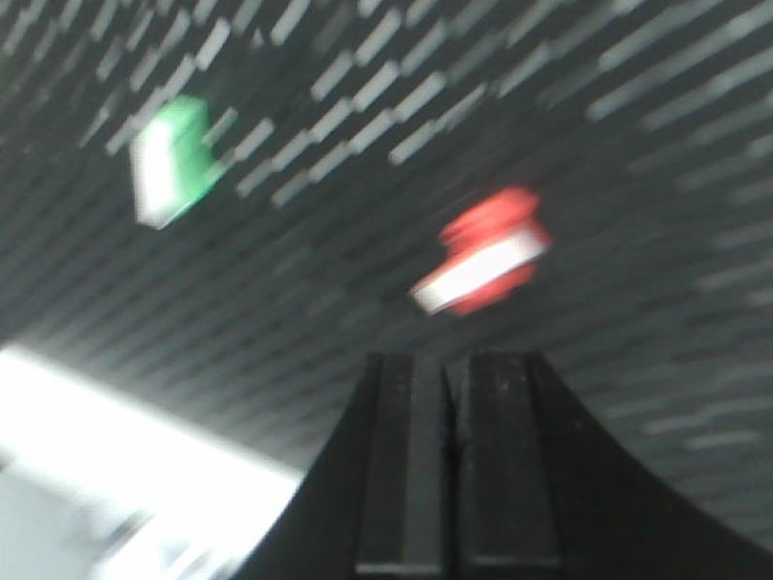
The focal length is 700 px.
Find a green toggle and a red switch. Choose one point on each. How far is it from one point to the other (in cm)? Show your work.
Green toggle: pixel (173, 159), depth: about 28.0 cm
Red switch: pixel (487, 253), depth: about 25.6 cm
Difference in the image plane: about 12.7 cm
Depth difference = 28.0 - 25.6 = 2.4 cm
Straight-line distance = sqrt(difference in the image plane^2 + depth difference^2) = sqrt(12.7^2 + 2.4^2) = 12.9 cm
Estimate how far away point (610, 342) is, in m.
0.26
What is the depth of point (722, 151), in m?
0.21
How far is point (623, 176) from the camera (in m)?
0.23
